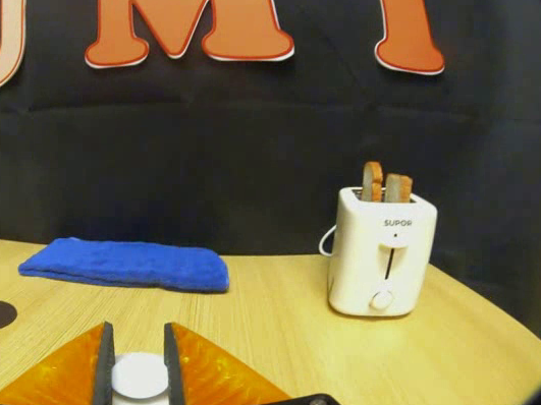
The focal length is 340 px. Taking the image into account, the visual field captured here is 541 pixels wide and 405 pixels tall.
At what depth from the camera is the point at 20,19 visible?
42.1cm

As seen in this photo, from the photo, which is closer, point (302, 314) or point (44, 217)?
point (302, 314)

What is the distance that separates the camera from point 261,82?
1.701 ft

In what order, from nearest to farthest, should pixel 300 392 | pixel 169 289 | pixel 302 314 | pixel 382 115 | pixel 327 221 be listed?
pixel 300 392 < pixel 302 314 < pixel 169 289 < pixel 382 115 < pixel 327 221

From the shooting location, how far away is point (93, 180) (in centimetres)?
54.9

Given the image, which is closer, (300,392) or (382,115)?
(300,392)

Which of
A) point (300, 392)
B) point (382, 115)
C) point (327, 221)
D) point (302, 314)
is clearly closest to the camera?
point (300, 392)

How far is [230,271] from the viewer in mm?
570

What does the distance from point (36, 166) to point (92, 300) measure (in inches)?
13.87

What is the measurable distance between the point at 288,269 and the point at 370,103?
0.359 meters

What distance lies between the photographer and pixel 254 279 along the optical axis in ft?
1.792

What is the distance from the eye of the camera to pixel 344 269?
0.417 m

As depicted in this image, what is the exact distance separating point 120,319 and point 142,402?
1.089 ft

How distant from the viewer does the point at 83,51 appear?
0.470 m

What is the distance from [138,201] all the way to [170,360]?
513 millimetres

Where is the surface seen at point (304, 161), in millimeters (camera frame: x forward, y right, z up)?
(568, 62, 79)

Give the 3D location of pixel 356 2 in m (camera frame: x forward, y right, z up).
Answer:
(0.466, 0.199, 0.378)

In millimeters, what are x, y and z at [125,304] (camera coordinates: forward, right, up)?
(412, -195, -172)

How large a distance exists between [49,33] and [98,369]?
67.4 centimetres

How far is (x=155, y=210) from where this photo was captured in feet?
1.904

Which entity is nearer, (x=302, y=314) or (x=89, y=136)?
(x=302, y=314)

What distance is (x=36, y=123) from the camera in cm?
49.8

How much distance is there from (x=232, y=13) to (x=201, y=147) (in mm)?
277
